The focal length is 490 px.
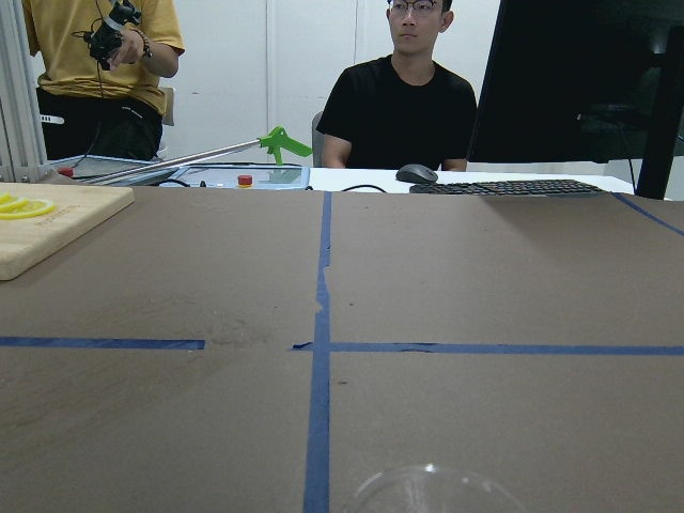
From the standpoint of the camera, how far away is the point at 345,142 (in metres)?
1.573

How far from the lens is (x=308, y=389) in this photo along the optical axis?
265 millimetres

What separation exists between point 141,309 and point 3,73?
43.9 cm

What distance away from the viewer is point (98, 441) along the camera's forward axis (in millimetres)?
223

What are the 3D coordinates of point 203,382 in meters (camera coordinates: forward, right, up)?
(0.268, -0.076, -0.069)

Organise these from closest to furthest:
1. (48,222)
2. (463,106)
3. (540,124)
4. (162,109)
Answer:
1. (48,222)
2. (540,124)
3. (463,106)
4. (162,109)

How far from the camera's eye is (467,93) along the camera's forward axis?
61.44 inches

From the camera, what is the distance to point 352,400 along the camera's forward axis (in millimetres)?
258

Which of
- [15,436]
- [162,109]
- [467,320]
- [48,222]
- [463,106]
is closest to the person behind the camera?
[15,436]

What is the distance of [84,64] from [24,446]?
1649mm

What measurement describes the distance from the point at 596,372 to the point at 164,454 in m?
0.241

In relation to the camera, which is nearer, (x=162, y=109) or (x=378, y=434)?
(x=378, y=434)

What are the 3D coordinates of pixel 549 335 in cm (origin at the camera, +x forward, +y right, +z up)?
(33.0, 13.8, -5.4)

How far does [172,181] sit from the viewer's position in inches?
40.02

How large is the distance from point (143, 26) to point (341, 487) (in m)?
1.717

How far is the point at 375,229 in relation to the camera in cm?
52.8

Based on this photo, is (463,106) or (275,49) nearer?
(463,106)

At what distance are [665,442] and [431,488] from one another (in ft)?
0.399

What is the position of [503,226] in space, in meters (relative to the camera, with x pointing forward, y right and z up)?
(0.557, 0.181, 0.032)

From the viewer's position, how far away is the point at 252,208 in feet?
1.921

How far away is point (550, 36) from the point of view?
679 millimetres

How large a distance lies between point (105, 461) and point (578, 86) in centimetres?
76.6

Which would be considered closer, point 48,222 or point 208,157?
point 48,222
